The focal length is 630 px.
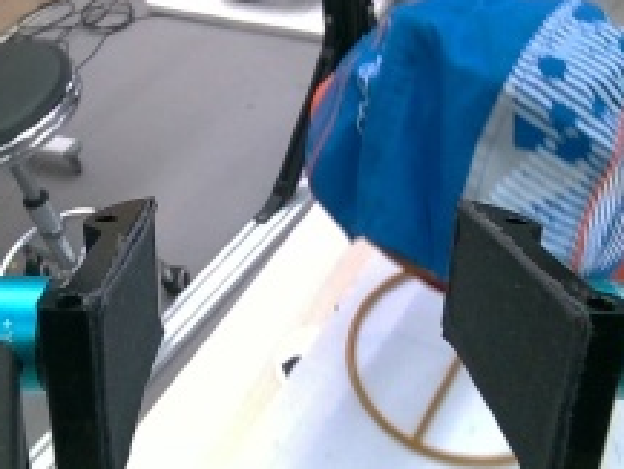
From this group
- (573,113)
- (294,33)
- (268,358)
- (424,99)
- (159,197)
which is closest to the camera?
(573,113)

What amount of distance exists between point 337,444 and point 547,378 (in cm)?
35.2

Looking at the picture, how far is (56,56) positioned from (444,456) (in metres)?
0.87

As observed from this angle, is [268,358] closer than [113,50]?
Yes

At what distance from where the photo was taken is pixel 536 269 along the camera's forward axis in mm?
82

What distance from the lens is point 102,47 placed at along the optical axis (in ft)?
6.94

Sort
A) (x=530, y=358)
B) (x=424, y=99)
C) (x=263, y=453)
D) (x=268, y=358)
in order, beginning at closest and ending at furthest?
1. (x=530, y=358)
2. (x=424, y=99)
3. (x=263, y=453)
4. (x=268, y=358)

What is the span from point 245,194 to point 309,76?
0.50 meters

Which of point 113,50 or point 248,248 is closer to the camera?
point 248,248

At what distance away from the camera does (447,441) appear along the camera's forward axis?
1.330 ft

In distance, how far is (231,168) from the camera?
1.59 meters

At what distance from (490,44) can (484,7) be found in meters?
0.03

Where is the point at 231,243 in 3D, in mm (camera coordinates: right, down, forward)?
(-185, 19, 1411)

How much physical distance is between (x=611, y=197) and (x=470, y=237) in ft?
0.56

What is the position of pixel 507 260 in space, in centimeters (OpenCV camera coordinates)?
(2.6, 0.3, 8.9)

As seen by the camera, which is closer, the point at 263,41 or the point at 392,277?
the point at 392,277

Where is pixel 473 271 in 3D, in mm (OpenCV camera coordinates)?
(24, 6, 99)

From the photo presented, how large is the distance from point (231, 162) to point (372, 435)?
1266mm

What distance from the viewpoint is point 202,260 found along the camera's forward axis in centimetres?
139.1

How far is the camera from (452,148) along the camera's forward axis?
24.7 centimetres

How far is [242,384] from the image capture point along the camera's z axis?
1.496 feet

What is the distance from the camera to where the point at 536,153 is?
9.56 inches

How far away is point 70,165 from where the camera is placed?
164.0 cm
